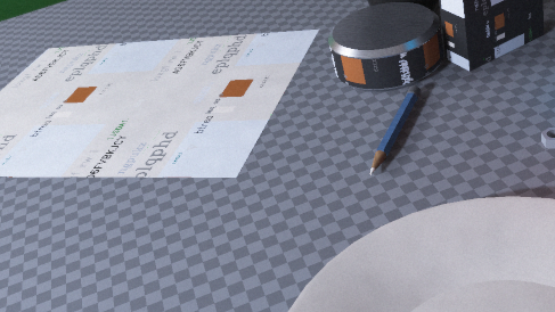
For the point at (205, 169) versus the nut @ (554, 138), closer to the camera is the nut @ (554, 138).
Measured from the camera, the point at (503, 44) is 20 inches away.
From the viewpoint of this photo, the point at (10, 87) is 27 inches away.
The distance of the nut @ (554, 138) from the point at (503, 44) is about 5 inches.
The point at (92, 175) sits 20 inches from the camera.
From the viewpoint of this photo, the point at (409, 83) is 20 inches away.
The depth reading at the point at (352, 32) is 20 inches.
